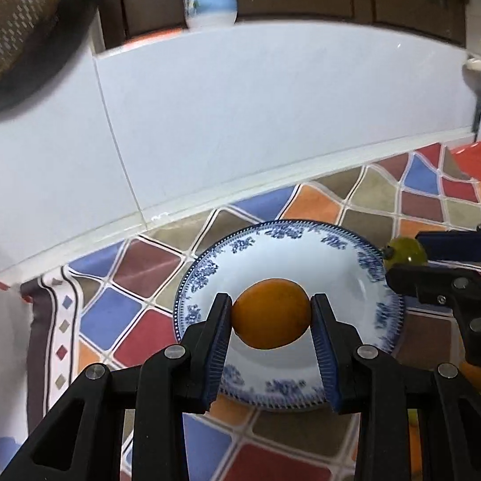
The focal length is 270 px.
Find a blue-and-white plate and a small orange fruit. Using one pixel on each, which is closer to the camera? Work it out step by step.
Blue-and-white plate: pixel (324, 257), depth ~ 29.5 cm
Small orange fruit: pixel (272, 313), depth ~ 11.0 cm
Compare the depths: 11.0 < 29.5
Answer: small orange fruit
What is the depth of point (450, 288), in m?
0.103
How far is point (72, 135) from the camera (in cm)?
21.6
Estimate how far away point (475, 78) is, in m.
0.424
